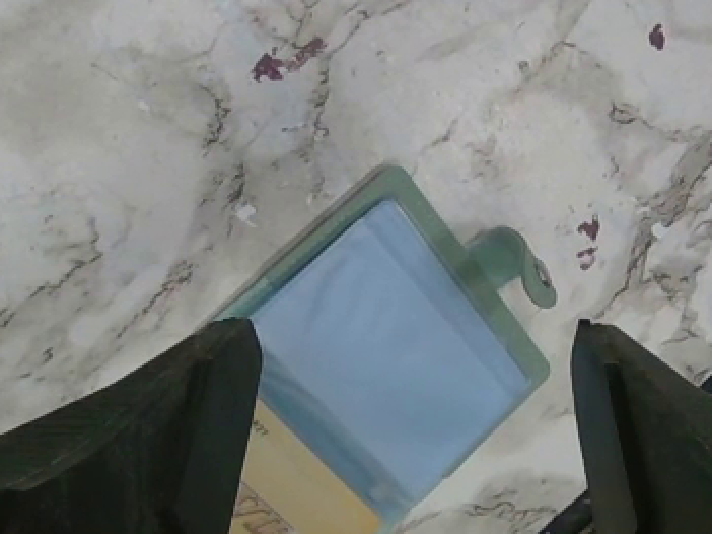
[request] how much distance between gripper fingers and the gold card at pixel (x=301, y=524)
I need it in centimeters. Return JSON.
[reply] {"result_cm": 14.6}
